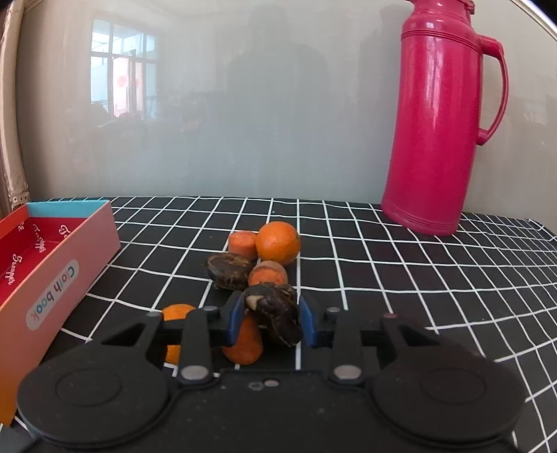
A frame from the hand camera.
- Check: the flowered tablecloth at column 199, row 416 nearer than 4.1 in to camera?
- The camera can't see the flowered tablecloth from here.
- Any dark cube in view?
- no
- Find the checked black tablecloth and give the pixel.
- column 400, row 265
